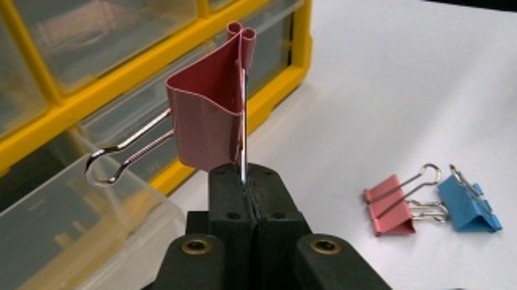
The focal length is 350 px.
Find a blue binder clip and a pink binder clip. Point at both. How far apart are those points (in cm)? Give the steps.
Blue binder clip: at (472, 216), depth ~ 23.5 cm
Pink binder clip: at (392, 215), depth ~ 24.6 cm
Offset across the image ~ 4.9 cm
Depth offset = 24.6 - 23.5 = 1.1 cm
Straight-line distance = sqrt(offset across the image**2 + depth offset**2) = sqrt(4.9**2 + 1.1**2) = 5.0 cm
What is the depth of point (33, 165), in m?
0.202
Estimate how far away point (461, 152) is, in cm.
29.7
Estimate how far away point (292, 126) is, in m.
0.343
